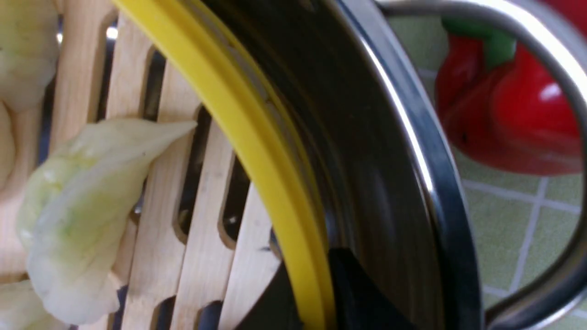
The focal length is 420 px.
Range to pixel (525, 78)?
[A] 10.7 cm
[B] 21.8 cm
[A]
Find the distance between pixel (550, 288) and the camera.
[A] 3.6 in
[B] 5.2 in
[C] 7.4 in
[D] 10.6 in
[A]
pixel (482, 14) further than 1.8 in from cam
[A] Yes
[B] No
[A]
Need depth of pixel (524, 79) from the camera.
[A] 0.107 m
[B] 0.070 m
[A]
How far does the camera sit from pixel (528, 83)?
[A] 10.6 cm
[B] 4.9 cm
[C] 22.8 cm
[A]
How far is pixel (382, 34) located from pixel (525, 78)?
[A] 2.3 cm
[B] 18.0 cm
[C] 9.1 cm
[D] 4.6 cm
[D]
